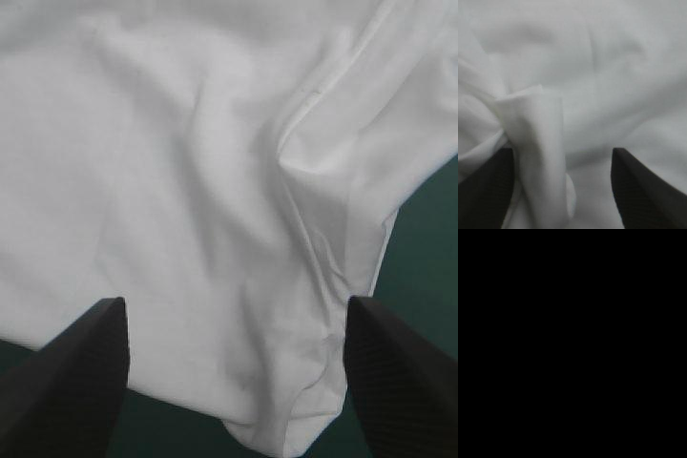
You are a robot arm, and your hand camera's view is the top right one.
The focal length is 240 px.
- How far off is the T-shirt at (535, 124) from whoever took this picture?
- 12.4 centimetres
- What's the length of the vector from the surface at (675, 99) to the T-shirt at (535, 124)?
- 9.2 centimetres
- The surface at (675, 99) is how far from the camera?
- 15.5 centimetres
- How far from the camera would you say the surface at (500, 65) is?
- 13.1 centimetres
